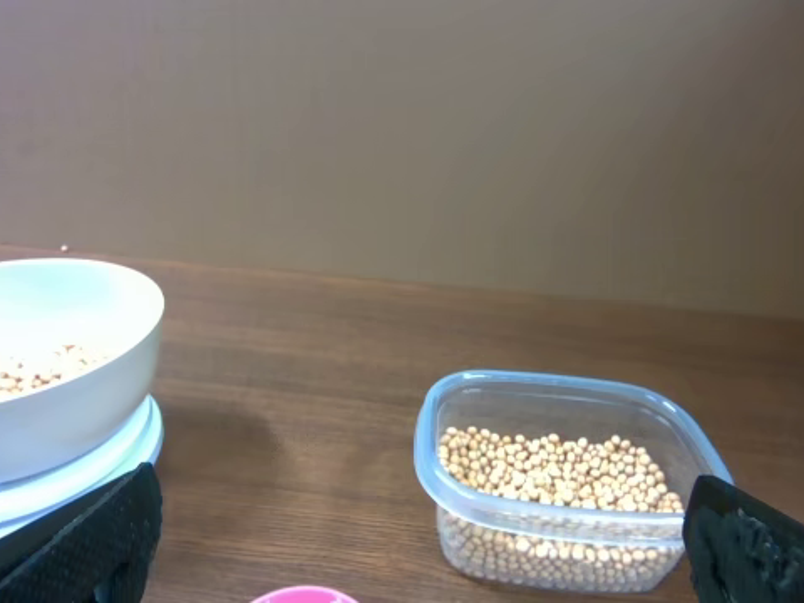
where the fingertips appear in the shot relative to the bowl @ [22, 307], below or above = Below
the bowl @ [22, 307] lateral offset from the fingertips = Left 10.6 in
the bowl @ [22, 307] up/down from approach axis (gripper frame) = Down 3.2 in
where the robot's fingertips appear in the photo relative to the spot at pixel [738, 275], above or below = Below
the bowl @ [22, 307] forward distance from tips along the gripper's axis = 9.8 in
